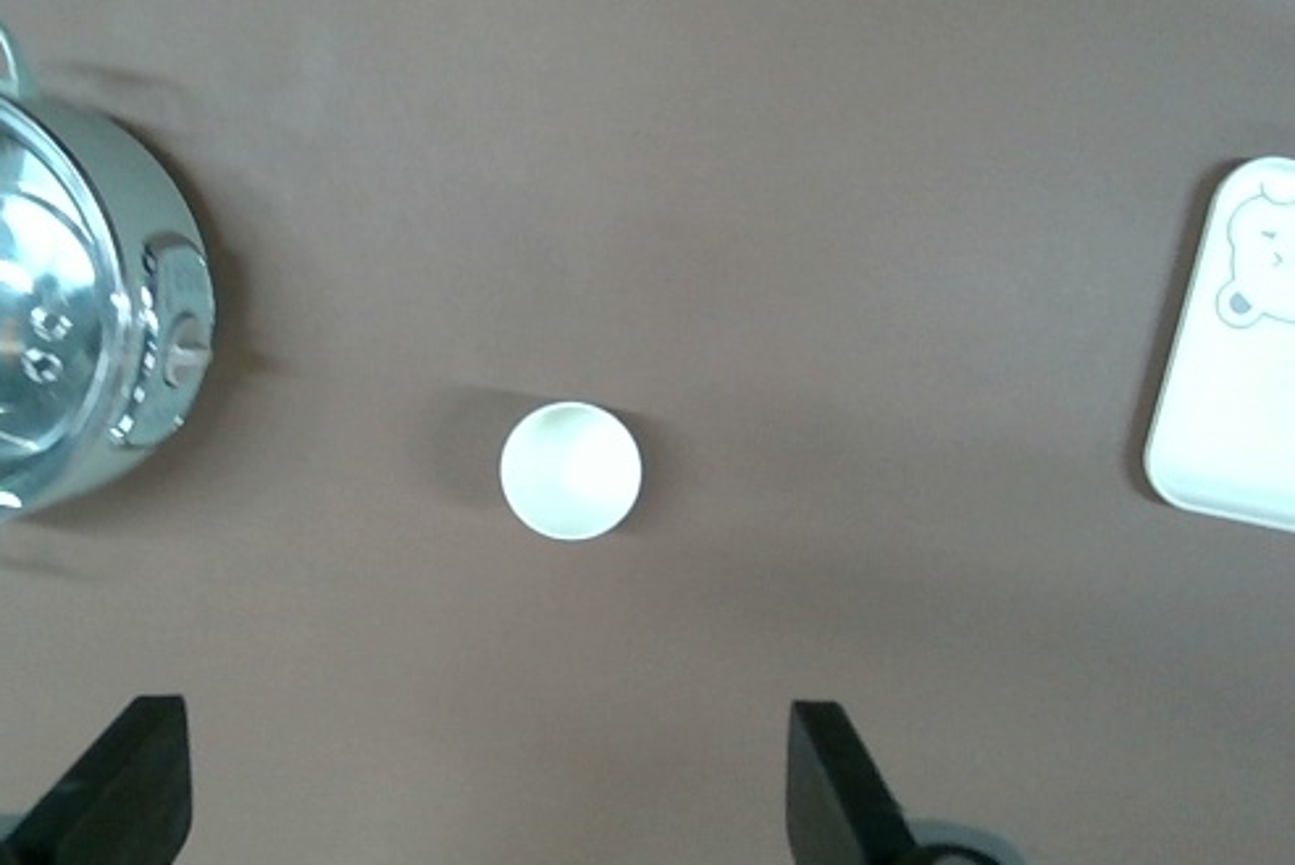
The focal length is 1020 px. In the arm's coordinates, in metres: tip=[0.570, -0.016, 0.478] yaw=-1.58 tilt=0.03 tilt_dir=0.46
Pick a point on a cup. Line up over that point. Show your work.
Cup: at (571, 466)
Going straight down, the gripper lands at: (546, 442)
Error right in the picture ≈ 0.014 m
Error up in the picture ≈ -0.014 m
Picture right, in the arm's axes = (cos(yaw), sin(yaw)) = (cos(-1.58), sin(-1.58)) = (-0.009, -1.000)
Picture up, in the arm's axes = (-sin(yaw), cos(yaw)) = (1.000, -0.009)
Move = error right · picture right + error up · picture up = 0.014 · (-0.009, -1.000) + (-0.014) · (1.000, -0.009) = (-0.014, -0.014) m
Target = tip + move = (0.570, -0.016) + (-0.014, -0.014) = (0.556, -0.030) m
Length of the move = √((-0.014)² + (-0.014)²) = 0.01980 m
Lined up to begin with (within 0.02 m)? 0.01980 < 0.02, so yes
